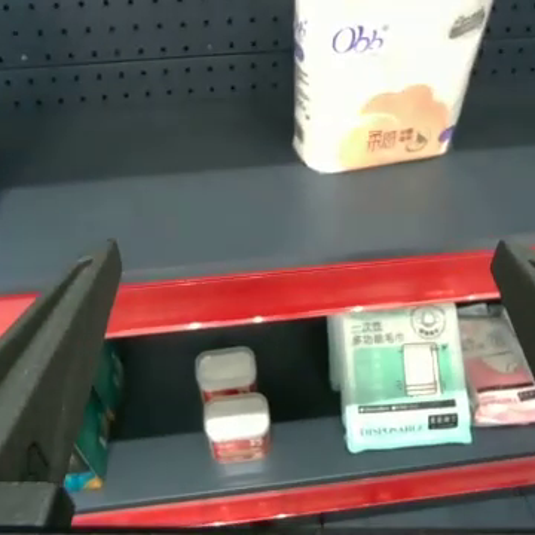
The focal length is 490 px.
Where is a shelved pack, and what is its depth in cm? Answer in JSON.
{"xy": [385, 82], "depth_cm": 39.7}
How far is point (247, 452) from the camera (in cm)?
67.4
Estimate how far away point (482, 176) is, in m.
0.446
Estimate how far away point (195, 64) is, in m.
0.559
